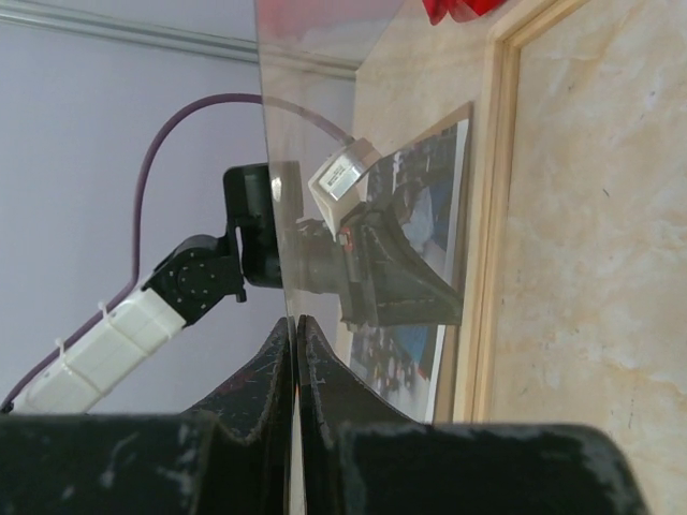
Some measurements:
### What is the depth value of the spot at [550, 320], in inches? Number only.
12.5

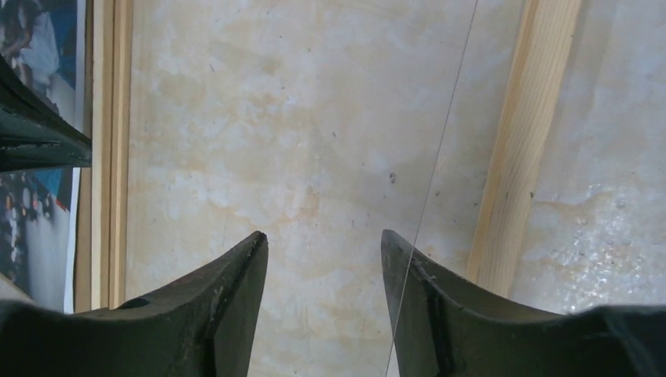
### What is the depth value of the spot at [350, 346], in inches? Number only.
8.3

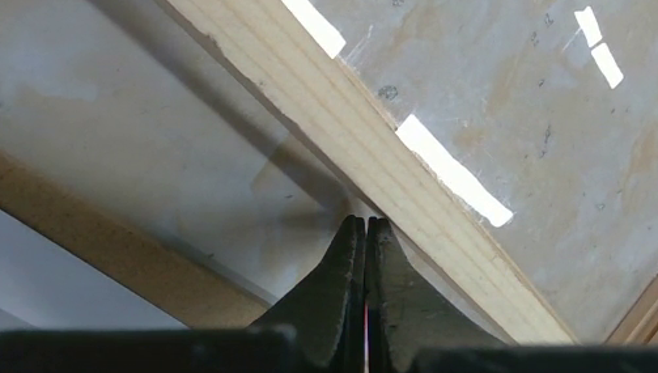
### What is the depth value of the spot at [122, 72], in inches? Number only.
4.3

